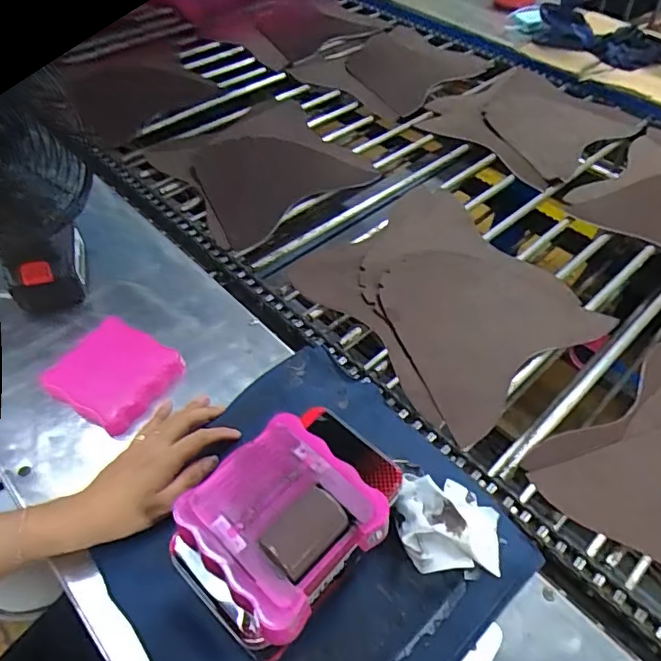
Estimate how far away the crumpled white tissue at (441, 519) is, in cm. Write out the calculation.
Endpoints: (395, 521), (498, 521)
Physical span ~ 8.8 cm
Span in pixels = 498 - 395 = 103 px
Focal length ~ 520 px
Depth = focal length * physical span / span in pixels = 520 * 8.8 / 103 = 44.4 cm
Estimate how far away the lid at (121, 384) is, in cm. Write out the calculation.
Endpoints: (75, 412), (153, 337)
Physical span ~ 11.4 cm
Span in pixels = sqrt((153 - 75)**2 + (412 - 337)**2) = 108 px
Depth = focal length * physical span / span in pixels = 520 * 11.4 / 108 = 54.9 cm
